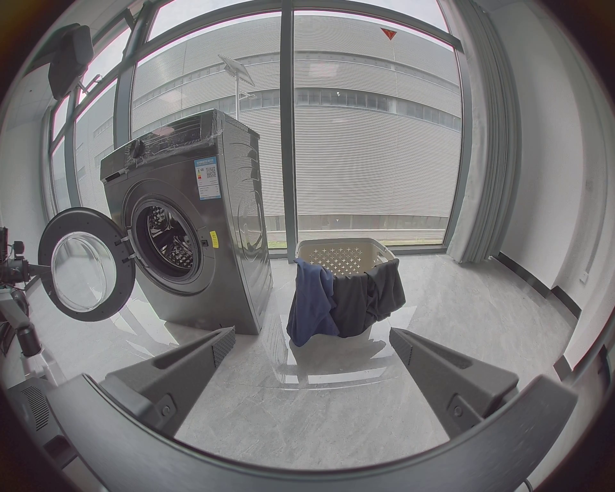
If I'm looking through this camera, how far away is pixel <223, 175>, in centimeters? 39.6
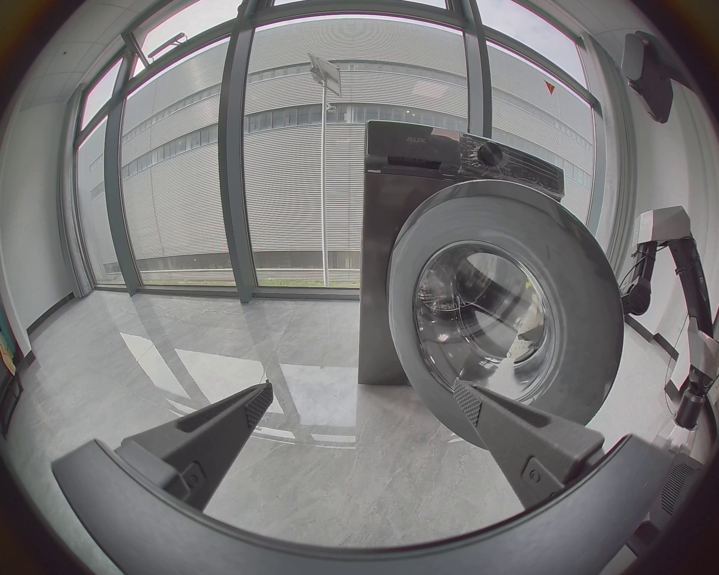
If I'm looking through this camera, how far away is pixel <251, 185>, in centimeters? 106.3
